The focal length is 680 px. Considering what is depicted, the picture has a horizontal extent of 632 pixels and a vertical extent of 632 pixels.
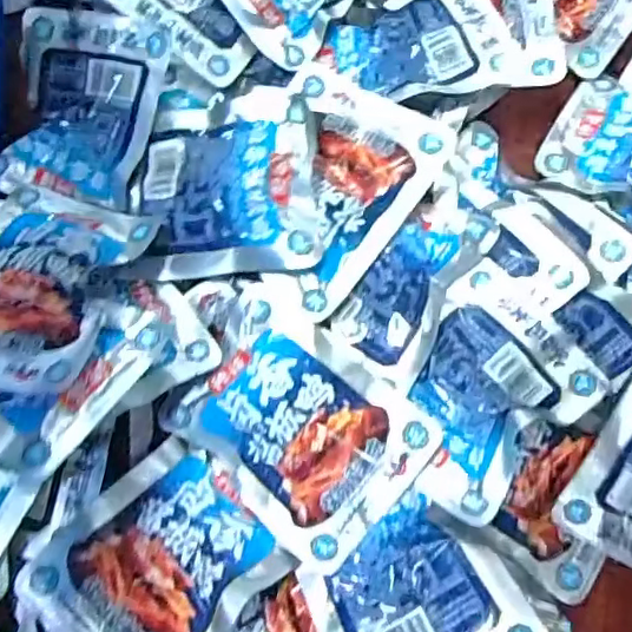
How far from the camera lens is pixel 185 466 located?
37.8cm

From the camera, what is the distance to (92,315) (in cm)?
33.2

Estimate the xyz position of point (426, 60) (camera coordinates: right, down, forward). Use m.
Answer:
(0.066, -0.153, 0.404)

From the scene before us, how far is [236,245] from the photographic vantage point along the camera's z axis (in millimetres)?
367

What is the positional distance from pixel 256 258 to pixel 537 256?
157 millimetres

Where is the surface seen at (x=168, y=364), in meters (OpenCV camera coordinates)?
(-0.078, 0.026, 0.359)

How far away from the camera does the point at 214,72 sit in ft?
1.351

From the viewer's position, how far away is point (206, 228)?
0.367 m

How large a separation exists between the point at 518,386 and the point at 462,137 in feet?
0.510

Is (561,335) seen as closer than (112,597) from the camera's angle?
No

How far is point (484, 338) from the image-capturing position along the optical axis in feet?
1.260

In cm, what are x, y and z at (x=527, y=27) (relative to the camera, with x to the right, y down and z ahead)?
(12.8, -17.5, 41.4)

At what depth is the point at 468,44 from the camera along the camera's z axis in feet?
1.323

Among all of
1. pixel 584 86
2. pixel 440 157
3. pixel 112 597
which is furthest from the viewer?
pixel 584 86

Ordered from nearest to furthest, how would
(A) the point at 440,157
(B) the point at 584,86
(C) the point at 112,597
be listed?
(C) the point at 112,597 → (A) the point at 440,157 → (B) the point at 584,86

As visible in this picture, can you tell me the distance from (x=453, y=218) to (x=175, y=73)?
189 mm

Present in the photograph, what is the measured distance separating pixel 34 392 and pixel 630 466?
313 millimetres

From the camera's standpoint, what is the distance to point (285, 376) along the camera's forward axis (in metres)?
0.359

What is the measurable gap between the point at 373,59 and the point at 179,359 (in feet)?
0.680

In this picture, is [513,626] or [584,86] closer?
[513,626]

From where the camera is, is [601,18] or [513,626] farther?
[601,18]

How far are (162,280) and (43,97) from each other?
13.6cm

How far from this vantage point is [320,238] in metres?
0.365
